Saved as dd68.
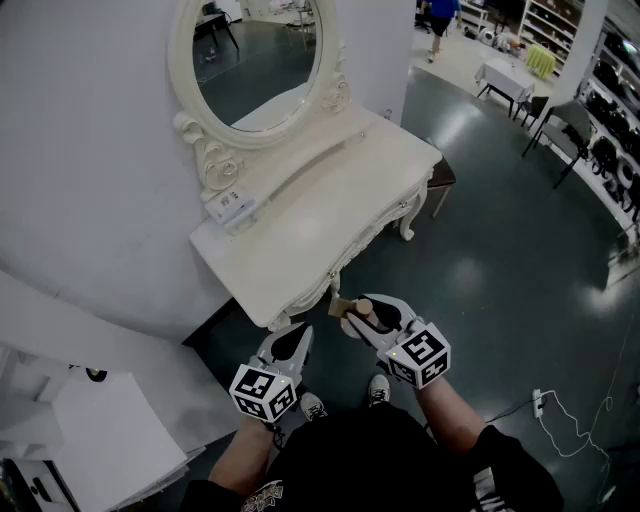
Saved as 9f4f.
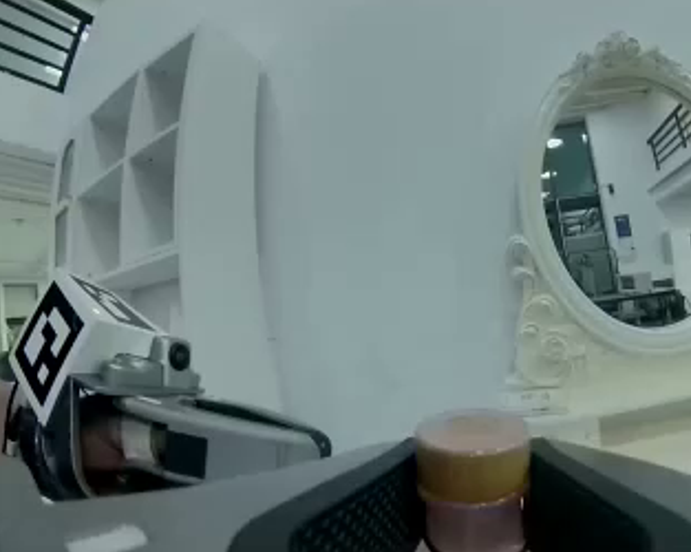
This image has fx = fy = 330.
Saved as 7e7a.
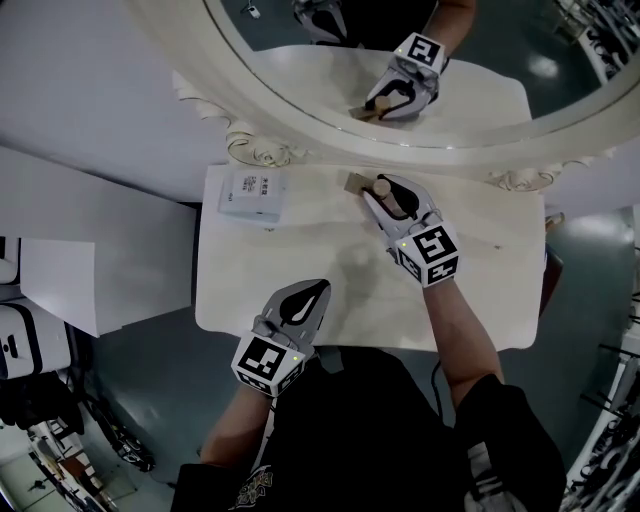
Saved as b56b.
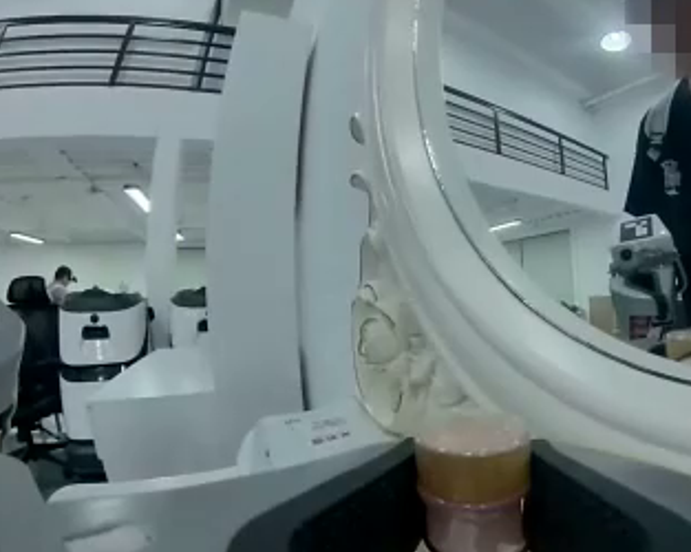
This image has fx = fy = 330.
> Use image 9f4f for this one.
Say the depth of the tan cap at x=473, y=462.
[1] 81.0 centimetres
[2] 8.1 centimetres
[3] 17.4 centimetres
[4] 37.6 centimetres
2
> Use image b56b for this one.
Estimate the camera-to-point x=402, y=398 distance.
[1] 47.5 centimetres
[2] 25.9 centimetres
2
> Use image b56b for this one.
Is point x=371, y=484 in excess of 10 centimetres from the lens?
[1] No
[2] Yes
1
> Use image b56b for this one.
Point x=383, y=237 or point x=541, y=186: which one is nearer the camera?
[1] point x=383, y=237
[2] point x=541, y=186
1
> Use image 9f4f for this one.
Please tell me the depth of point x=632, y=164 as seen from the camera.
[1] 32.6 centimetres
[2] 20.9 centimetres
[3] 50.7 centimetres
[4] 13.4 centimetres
3
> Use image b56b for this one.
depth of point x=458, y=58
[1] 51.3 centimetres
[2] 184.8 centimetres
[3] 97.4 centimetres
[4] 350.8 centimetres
4
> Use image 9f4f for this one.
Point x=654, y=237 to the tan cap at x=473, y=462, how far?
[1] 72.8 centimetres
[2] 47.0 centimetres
1
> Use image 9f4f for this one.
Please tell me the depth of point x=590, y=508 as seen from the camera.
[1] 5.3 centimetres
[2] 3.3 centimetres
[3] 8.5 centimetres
1
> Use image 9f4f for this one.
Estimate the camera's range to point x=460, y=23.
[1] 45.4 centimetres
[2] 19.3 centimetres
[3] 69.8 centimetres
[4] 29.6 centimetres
3
